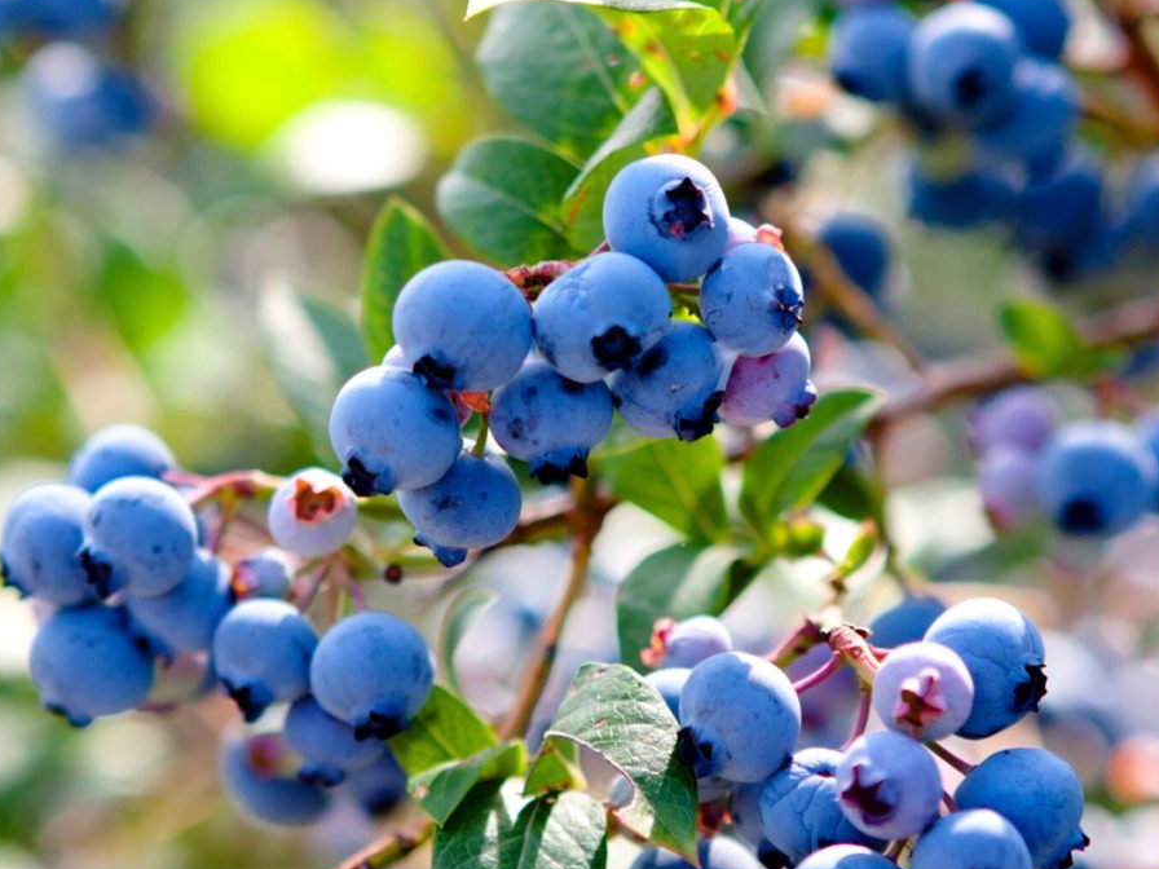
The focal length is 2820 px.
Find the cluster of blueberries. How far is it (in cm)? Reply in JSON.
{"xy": [574, 358], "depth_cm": 27.7}
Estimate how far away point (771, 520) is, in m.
0.34
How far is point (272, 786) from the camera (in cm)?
33.4
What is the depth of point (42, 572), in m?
0.32
